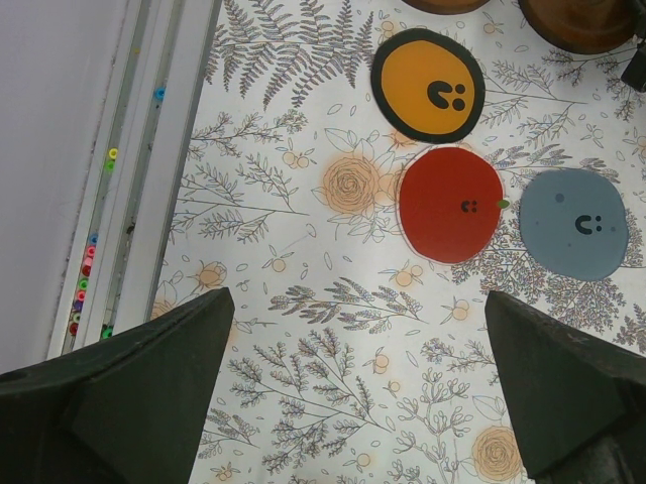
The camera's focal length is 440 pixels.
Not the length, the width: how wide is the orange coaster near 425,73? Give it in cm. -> 8.7 cm
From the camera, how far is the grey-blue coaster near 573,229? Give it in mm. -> 324 mm
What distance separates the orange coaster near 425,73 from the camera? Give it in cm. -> 32.3 cm
